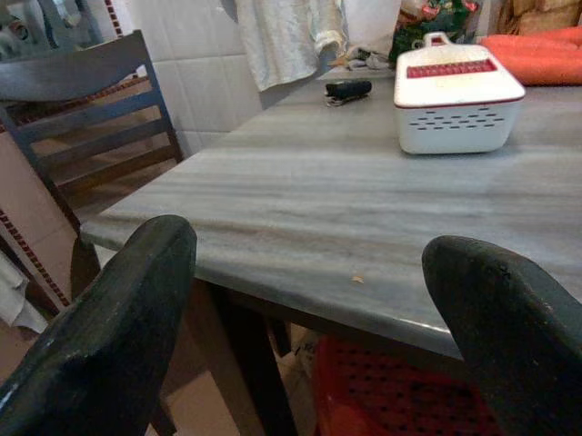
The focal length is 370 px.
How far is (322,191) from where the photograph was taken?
31.3cm

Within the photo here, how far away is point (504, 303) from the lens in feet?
0.231

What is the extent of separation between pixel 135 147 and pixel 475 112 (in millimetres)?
872

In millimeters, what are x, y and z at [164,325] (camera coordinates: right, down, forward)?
(-27, 23, 77)

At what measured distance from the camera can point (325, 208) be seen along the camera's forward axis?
0.947 ft

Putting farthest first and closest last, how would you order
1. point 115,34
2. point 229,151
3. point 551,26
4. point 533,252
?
point 115,34, point 551,26, point 229,151, point 533,252

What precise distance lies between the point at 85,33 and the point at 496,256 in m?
1.276

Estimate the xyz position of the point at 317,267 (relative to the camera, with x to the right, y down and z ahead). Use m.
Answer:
(0.015, 0.032, 0.232)

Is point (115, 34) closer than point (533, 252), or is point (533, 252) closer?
point (533, 252)

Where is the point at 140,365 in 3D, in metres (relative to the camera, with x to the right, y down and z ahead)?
(-0.028, 0.027, 0.066)

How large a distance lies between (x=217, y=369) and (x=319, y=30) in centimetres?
68.8

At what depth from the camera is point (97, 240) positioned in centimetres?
31.6

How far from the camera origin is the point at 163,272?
77mm

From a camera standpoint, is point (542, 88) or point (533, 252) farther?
point (542, 88)

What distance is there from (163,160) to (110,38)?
43.5 cm

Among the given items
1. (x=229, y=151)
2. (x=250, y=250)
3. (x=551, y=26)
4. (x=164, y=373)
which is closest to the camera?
(x=164, y=373)

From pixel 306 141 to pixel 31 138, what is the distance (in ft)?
2.553

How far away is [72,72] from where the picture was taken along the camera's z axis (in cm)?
86.3

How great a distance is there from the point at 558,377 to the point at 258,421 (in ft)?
1.649

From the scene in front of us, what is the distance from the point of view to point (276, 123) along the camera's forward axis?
0.492m

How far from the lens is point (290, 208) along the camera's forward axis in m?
0.297

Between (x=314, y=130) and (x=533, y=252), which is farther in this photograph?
(x=314, y=130)

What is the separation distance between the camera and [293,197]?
1.022 feet
